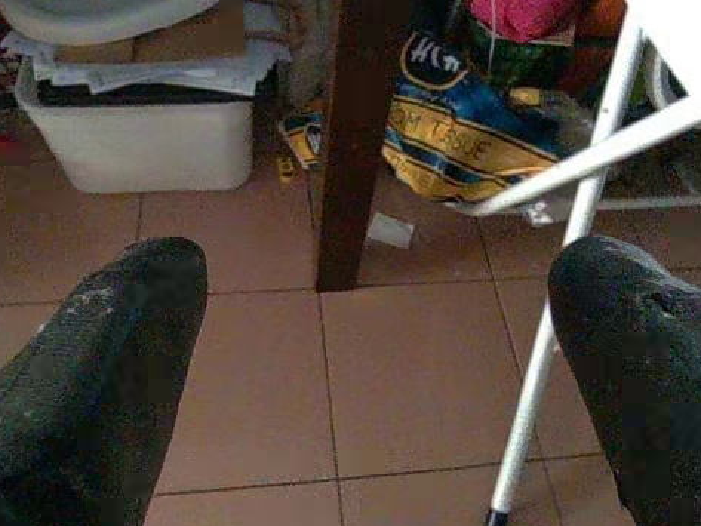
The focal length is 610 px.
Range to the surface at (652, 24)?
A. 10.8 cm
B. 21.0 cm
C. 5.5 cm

B

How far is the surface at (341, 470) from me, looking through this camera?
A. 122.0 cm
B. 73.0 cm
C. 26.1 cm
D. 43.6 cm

B

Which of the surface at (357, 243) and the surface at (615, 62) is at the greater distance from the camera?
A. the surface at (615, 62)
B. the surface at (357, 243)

B

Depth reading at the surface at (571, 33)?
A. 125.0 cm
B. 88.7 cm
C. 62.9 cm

B

